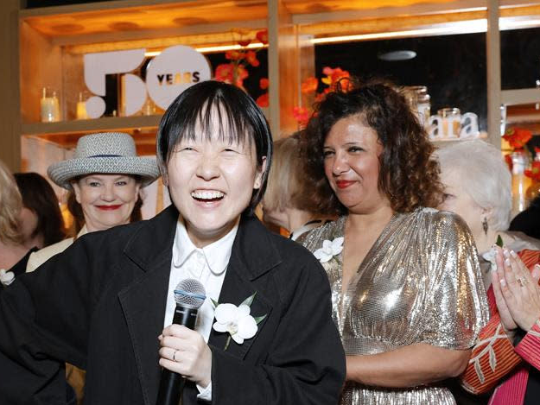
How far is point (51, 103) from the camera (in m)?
4.965
